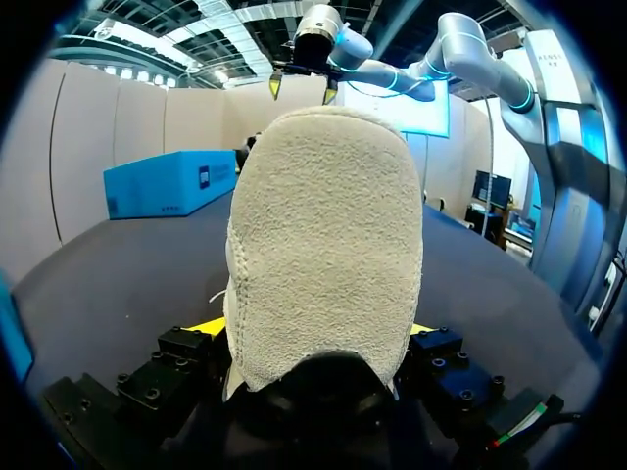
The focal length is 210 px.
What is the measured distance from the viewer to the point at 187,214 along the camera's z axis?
388 millimetres

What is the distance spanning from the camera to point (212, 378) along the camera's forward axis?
0.203ft

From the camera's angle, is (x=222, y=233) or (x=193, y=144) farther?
(x=193, y=144)

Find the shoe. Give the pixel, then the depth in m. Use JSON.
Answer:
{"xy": [323, 245], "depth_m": 0.057}

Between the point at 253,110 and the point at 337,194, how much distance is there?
2735 millimetres

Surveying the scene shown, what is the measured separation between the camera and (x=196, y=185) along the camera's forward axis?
1.359 ft

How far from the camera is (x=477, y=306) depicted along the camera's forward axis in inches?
5.95

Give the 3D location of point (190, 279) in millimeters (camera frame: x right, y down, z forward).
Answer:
(-125, 41, 185)

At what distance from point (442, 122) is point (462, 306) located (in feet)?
5.793

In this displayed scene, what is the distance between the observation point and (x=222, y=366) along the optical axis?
0.238ft

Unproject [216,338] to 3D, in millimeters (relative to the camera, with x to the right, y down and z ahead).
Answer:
(-41, 42, 74)

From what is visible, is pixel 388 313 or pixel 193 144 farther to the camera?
pixel 193 144

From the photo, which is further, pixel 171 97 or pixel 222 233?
pixel 171 97

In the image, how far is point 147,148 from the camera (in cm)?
160.8

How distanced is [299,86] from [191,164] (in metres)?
2.257

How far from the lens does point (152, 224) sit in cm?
33.7

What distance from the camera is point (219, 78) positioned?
327.7cm

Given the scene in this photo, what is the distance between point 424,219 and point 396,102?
1.649 meters
